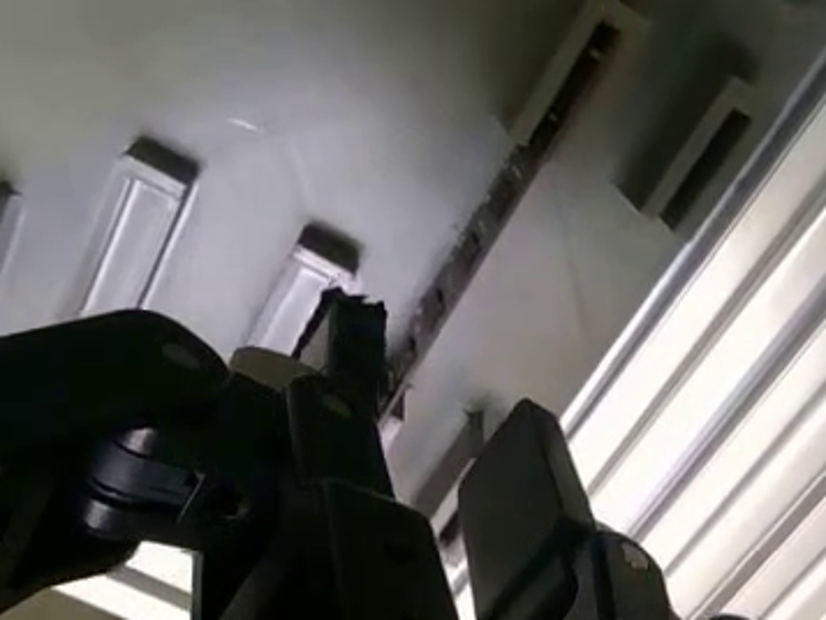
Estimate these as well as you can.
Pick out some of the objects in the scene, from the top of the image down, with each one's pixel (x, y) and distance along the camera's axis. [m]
gray rectangular block: [706, 137], 0.204 m
gray rectangular block: [144, 204], 0.229 m

